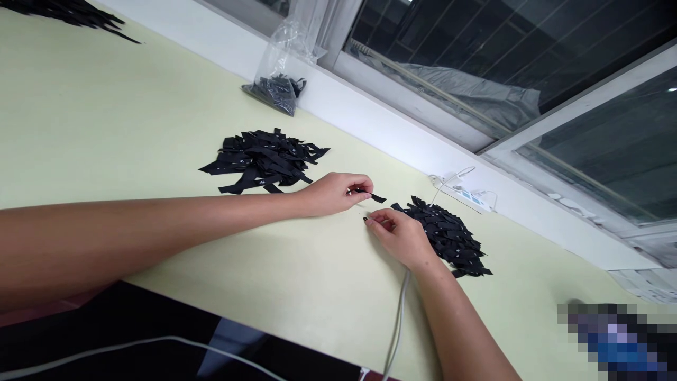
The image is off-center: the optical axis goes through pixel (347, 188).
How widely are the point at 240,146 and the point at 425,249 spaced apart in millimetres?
388

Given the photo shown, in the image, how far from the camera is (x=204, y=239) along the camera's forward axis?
6.89 inches

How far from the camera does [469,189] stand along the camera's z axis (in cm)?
62.4

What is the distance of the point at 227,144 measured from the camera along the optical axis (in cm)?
30.6

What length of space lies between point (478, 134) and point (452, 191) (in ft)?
0.92

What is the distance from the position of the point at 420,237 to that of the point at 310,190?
0.19 metres

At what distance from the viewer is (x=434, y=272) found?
0.732 ft

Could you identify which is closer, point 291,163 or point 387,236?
point 387,236

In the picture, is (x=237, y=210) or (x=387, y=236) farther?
(x=387, y=236)

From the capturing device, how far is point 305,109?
21.60 inches

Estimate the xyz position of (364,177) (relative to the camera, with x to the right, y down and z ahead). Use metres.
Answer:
(0.026, -0.022, 0.266)

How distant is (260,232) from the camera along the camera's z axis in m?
0.25

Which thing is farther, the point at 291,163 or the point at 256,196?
the point at 291,163

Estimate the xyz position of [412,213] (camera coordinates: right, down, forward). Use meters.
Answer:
(0.152, 0.078, 0.398)

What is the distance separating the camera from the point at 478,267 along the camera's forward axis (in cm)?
36.7

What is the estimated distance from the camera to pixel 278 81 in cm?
45.4

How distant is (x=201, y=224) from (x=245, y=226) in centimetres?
3.9

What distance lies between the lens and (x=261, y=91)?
447mm

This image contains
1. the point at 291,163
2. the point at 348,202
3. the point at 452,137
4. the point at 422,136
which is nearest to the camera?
the point at 348,202

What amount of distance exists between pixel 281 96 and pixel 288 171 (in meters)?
0.34

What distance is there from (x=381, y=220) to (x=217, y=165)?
12.24 inches

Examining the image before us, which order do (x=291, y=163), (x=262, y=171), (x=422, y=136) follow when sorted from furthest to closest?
(x=422, y=136) > (x=291, y=163) > (x=262, y=171)

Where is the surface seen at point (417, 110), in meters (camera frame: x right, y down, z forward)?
(0.242, -0.362, 0.591)
